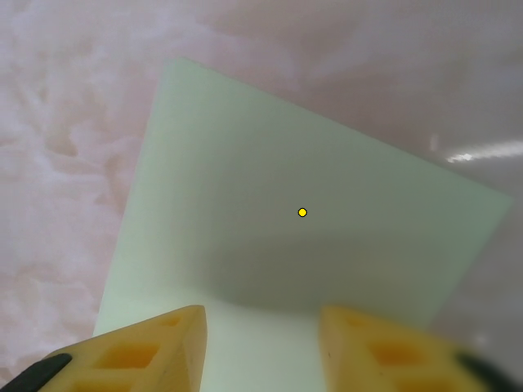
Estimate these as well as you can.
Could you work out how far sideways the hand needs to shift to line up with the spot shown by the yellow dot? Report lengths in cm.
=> right 1.1 cm
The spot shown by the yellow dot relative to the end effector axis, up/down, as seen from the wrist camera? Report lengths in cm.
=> up 3.1 cm
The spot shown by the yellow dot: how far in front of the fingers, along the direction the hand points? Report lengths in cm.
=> roughly 0.8 cm
